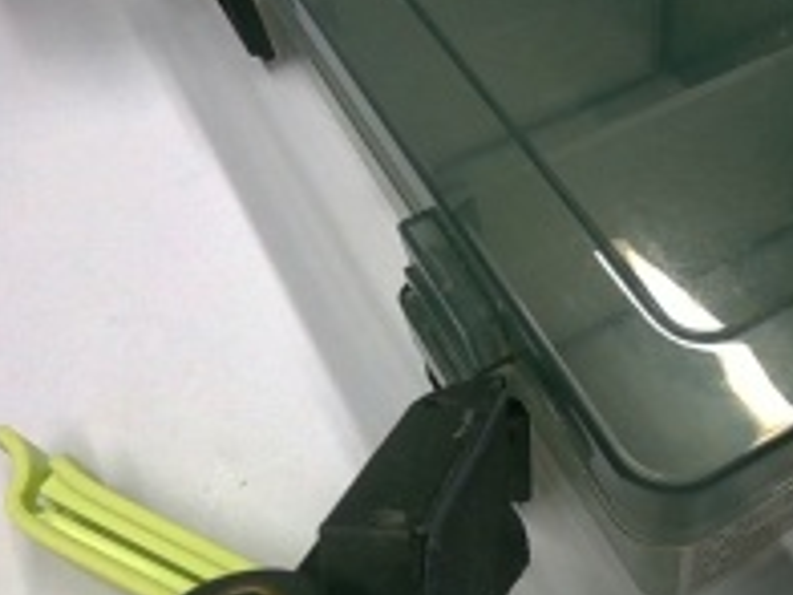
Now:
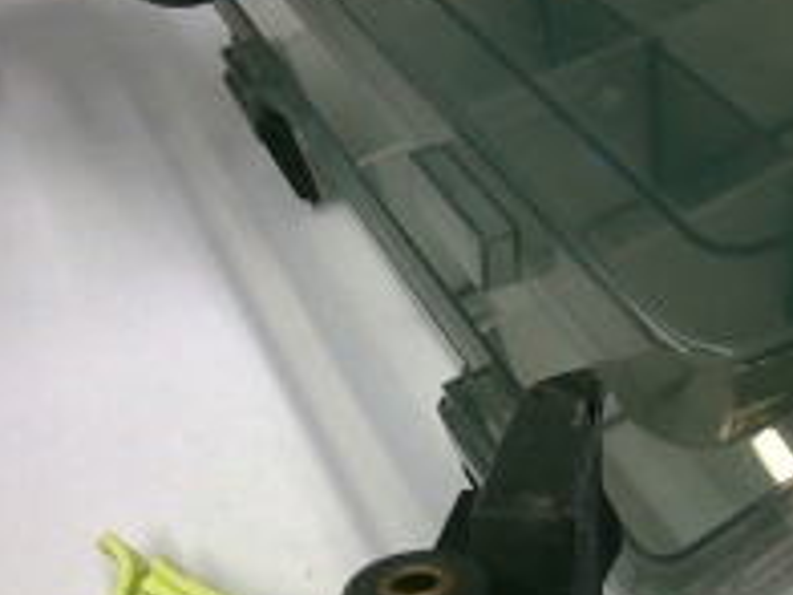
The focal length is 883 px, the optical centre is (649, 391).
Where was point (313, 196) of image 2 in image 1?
[267, 53]
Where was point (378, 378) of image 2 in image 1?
[333, 264]
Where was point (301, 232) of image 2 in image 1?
[253, 93]
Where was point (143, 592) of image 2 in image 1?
[43, 496]
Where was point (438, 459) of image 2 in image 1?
[399, 360]
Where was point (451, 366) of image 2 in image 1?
[418, 255]
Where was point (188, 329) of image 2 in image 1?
[113, 196]
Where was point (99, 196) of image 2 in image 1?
[13, 37]
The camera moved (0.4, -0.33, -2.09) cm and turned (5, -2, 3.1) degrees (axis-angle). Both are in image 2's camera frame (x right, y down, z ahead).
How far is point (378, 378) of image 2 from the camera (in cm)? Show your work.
Match in image 1: (333, 264)
Lens distortion: small
Corrected for the turn = (333, 264) rotated by (-5, 2, -3.1) degrees = (365, 359)
Parallax in y = 359 − 378 = -19 px
Pixels from centre = 359 − 391 = -32 px
Depth = (focal length × move down − pixels from centre × move ahead) / parallax = (883 × (-0.33) − (-32) × (-2.09)) / (-19) = (-291.39 − 66.88) / (-19) = -358.27 / (-19) = 18.9 cm
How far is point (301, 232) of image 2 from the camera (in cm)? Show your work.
Match in image 1: (253, 93)
Lens distortion: small
Corrected for the turn = (253, 93) rotated by (-5, 2, -3.1) degrees = (286, 200)
Parallax in y = 200 − 232 = -32 px
Pixels from centre = 200 − 391 = -191 px
Depth = (focal length × move down − pixels from centre × move ahead) / parallax = (883 × (-0.33) − (-191) × (-2.09)) / (-32) = (-291.39 − 399.19) / (-32) = -690.58 / (-32) = 21.6 cm
